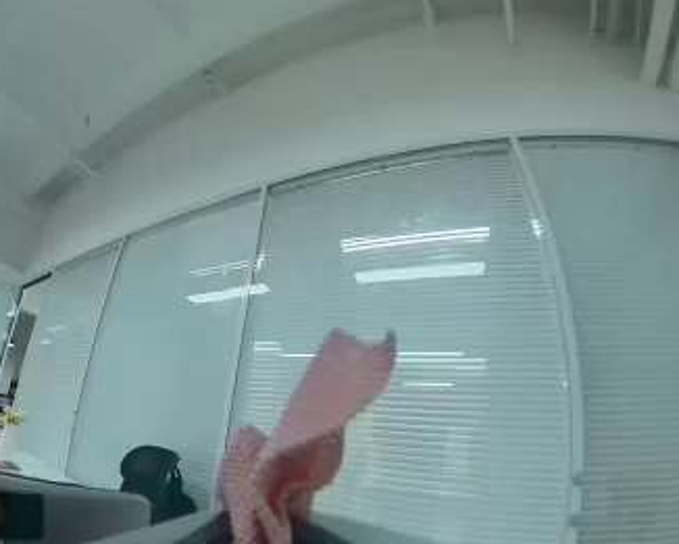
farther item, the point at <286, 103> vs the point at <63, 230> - the point at <63, 230>
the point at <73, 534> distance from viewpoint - 0.06 m
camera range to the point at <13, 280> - 2.31 m
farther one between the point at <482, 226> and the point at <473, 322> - the point at <482, 226>
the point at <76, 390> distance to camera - 1.27 m
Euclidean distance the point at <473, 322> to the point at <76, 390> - 1.95 m
